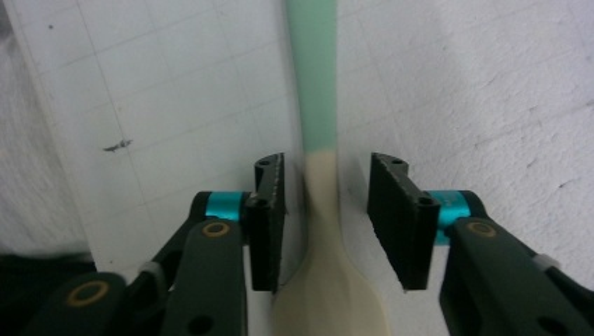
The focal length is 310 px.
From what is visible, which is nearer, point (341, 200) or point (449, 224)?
point (449, 224)

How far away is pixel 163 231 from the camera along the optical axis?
4.38 inches

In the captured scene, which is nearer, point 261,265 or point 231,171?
point 261,265

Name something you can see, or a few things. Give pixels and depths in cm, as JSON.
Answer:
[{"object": "spoon", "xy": [318, 210], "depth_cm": 10.7}]

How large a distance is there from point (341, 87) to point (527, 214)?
0.079 m

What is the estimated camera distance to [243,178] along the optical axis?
11.1cm

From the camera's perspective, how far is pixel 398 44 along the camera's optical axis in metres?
0.110

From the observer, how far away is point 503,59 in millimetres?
108

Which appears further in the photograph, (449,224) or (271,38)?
(271,38)

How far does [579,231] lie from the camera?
0.342 feet

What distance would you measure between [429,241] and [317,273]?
51 millimetres

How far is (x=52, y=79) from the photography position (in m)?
0.114

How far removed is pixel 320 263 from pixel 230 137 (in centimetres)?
5.5

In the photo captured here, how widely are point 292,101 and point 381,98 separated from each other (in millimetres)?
32

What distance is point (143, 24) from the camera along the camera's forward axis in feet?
0.371

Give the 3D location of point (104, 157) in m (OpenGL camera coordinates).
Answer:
(-0.072, 0.004, -0.113)

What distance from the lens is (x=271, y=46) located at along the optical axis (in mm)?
111

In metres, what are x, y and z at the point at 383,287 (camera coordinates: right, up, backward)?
(0.030, -0.042, -0.107)
